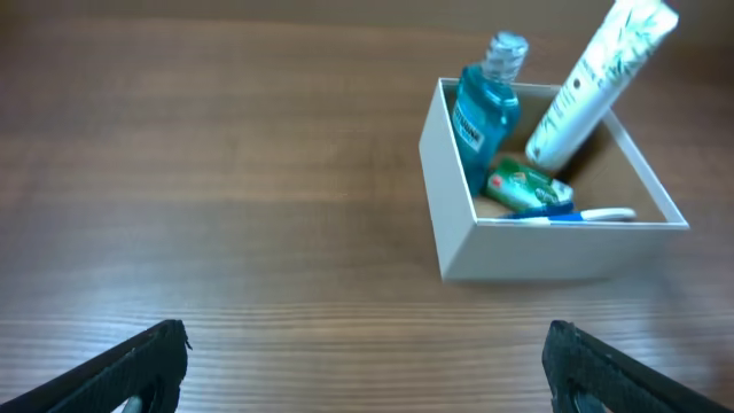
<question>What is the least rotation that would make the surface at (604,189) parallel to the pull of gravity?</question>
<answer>3°</answer>
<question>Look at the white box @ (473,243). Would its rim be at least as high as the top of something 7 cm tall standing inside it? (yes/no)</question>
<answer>yes</answer>
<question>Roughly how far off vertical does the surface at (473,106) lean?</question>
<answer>0°</answer>
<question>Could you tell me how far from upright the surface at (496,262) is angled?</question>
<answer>1°</answer>
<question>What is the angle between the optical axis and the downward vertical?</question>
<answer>37°</answer>
